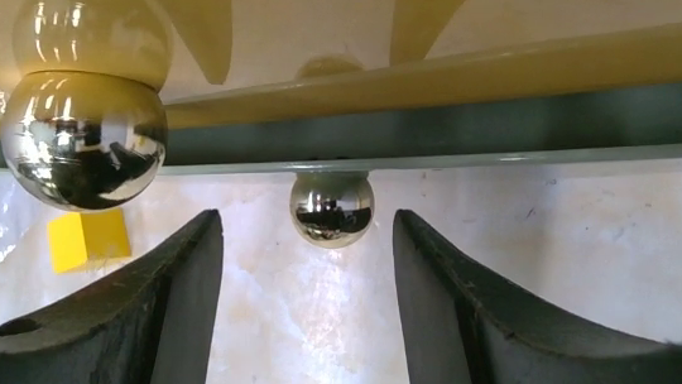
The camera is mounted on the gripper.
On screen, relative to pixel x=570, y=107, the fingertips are lower.
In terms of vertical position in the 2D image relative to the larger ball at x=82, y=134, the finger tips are further down.
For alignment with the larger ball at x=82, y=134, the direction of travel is left.
